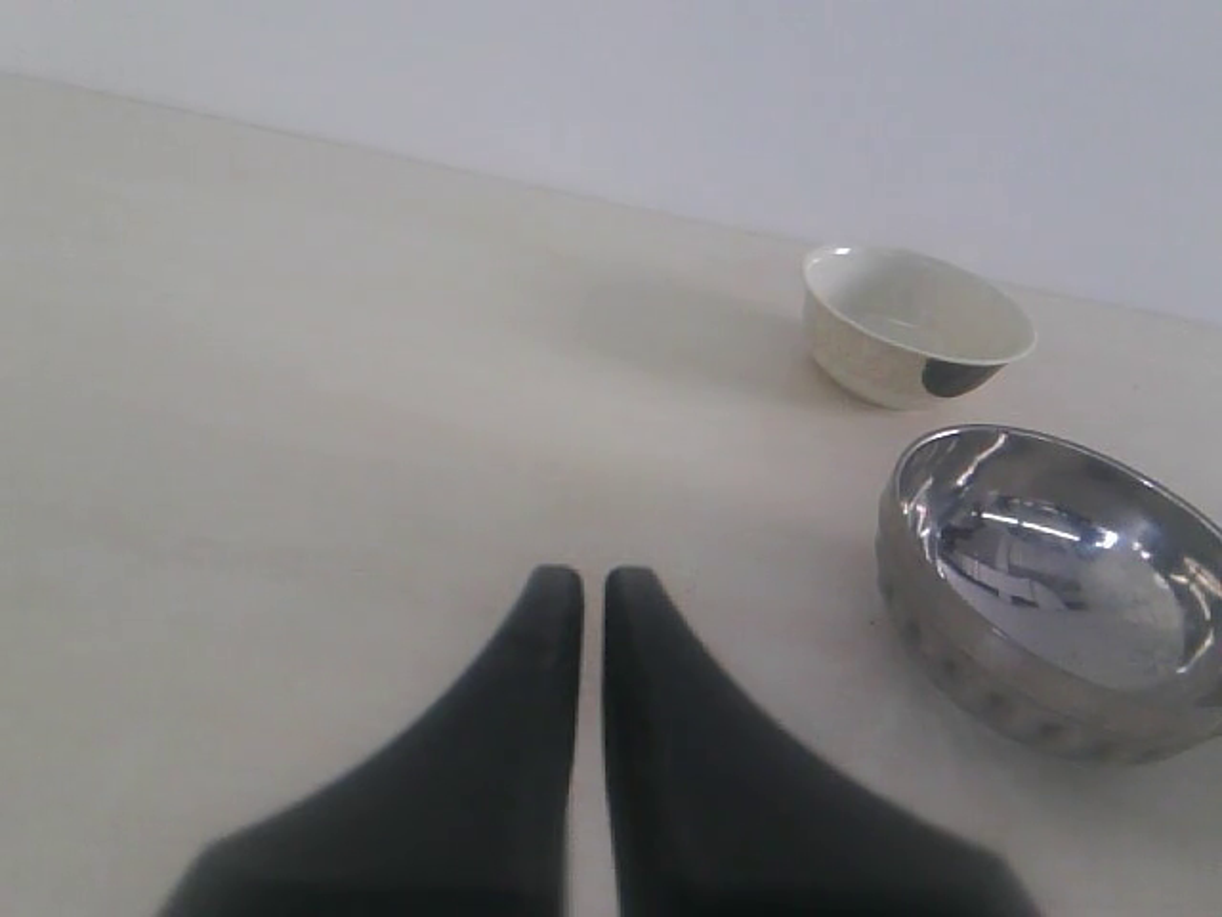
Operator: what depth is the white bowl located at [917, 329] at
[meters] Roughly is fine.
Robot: about 0.54 m
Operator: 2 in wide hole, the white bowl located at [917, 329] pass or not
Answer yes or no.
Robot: no
